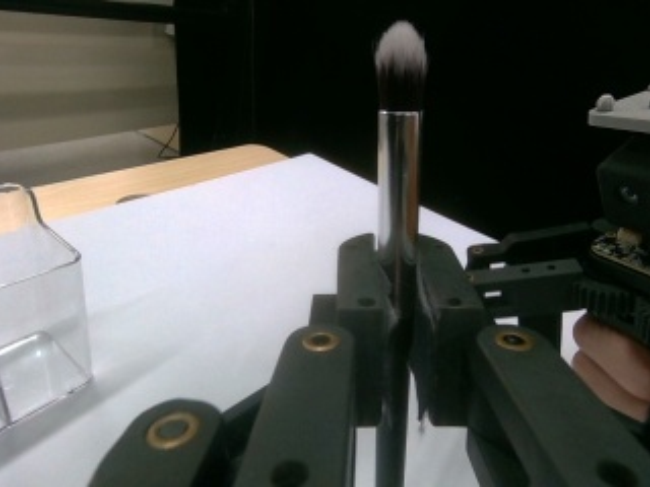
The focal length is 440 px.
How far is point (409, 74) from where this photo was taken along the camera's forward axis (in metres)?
0.079

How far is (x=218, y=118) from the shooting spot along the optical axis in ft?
4.677

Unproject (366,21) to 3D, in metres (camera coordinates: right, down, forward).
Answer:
(0.103, -0.548, 1.076)

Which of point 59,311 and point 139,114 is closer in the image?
point 59,311

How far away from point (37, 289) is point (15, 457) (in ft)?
0.276

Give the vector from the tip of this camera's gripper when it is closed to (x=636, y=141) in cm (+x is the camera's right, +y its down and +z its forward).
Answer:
(9.4, -4.4, 3.5)

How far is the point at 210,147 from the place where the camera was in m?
1.471

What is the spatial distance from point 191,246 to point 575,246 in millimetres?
302

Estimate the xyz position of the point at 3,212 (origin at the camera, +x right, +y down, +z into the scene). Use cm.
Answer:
(-16.3, -1.6, 23.1)

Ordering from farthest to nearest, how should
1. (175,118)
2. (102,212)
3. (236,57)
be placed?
(175,118) > (236,57) > (102,212)

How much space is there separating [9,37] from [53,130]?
0.954 feet

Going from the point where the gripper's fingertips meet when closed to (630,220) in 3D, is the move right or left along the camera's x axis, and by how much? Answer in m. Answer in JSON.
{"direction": "right", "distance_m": 0.096}

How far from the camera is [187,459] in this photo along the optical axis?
0.164ft

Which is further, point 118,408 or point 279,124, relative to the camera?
point 279,124

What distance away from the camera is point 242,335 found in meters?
0.310

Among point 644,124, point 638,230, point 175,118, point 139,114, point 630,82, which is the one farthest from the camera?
point 175,118

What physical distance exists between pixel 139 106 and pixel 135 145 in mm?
308

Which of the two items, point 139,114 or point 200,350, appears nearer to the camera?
point 200,350

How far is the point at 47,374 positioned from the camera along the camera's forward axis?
0.230 m

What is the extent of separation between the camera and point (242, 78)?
1394 millimetres

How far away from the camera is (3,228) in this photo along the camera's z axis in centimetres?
23.5

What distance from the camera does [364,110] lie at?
1.159 m

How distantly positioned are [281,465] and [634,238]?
0.554 ft

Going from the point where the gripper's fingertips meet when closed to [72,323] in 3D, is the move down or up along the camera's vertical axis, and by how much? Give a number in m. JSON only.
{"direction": "down", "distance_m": 0.033}

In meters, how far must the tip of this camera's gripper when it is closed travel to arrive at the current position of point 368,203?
0.418

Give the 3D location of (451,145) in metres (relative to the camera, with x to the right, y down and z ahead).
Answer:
(0.302, -0.234, 1.030)

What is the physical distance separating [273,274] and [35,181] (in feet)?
5.265
